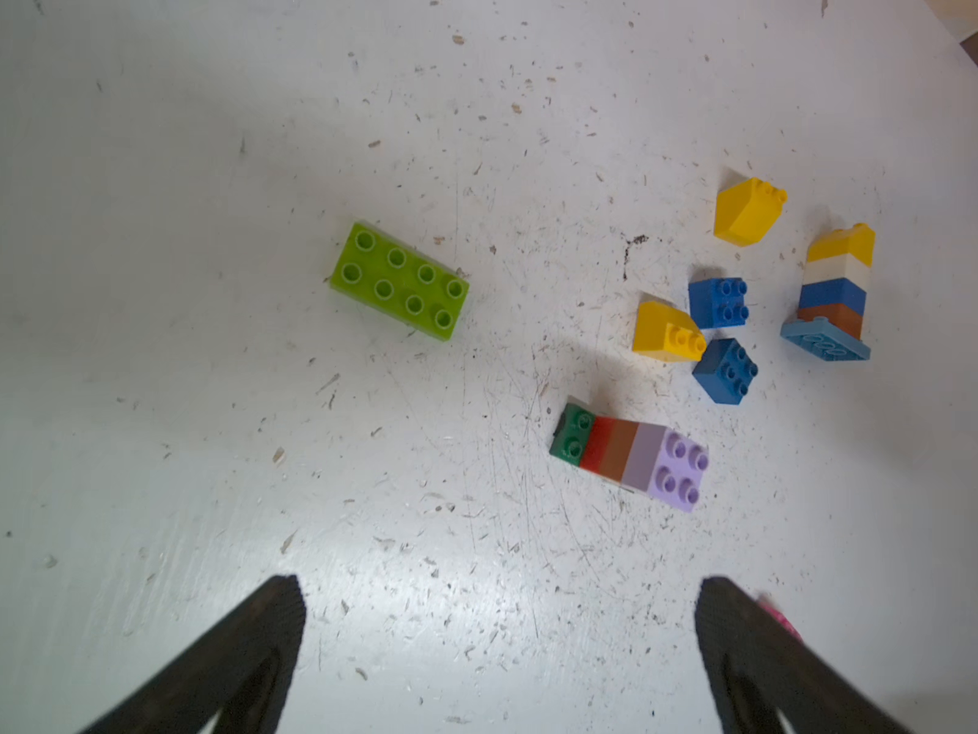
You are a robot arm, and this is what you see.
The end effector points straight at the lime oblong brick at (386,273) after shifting 56 mm left and 36 mm up.
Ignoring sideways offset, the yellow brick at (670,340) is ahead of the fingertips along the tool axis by 167 mm.
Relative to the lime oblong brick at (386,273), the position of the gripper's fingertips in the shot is lower.
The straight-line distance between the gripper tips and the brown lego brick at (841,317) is 349 mm.
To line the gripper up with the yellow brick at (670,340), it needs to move 104 mm right.
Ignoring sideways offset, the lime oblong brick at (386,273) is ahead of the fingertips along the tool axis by 136 mm.
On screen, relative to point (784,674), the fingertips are higher.
